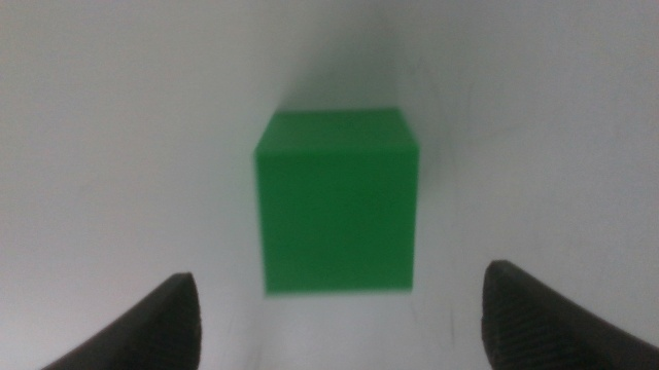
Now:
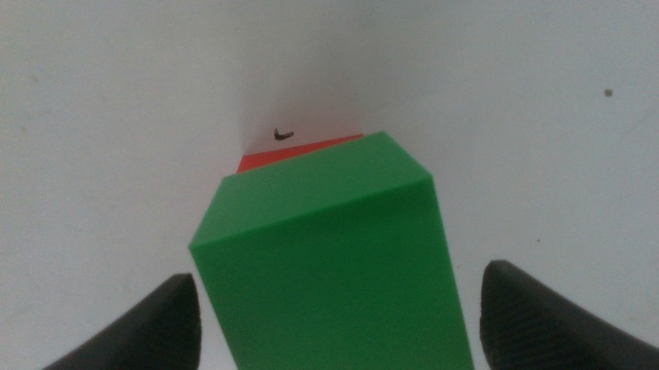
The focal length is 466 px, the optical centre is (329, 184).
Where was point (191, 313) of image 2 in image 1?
on the gripper
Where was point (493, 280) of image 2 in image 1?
on the gripper
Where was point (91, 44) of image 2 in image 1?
out of view
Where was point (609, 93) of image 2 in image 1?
out of view
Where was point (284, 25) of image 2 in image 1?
out of view
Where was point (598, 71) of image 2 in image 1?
out of view
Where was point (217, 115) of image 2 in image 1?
out of view
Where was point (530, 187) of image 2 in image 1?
out of view
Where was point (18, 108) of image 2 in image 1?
out of view
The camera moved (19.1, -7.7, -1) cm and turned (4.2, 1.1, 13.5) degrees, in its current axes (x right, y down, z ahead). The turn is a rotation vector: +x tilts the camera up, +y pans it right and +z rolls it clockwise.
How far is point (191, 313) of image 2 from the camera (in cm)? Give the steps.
In image 1: it moves with the camera, so can't triangulate
Depth by eye ≈ 11.2 cm
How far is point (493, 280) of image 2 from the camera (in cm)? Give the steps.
In image 1: it moves with the camera, so can't triangulate
Depth by eye ≈ 11.0 cm
